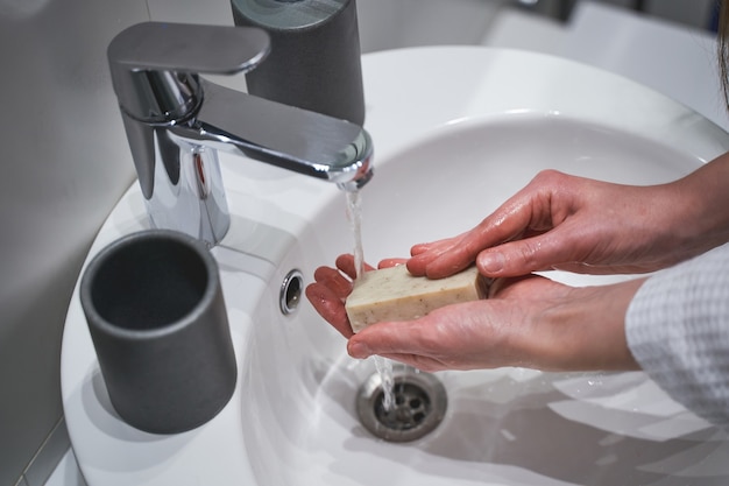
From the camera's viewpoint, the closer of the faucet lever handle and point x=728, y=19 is the faucet lever handle.
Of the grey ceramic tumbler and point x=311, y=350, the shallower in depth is the grey ceramic tumbler.
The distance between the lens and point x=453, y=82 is 98.6 centimetres.
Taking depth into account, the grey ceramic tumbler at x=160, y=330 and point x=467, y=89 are 38.1 centimetres apart.
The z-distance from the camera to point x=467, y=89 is 98.0 centimetres.
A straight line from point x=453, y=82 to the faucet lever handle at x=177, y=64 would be 32.7 centimetres long.
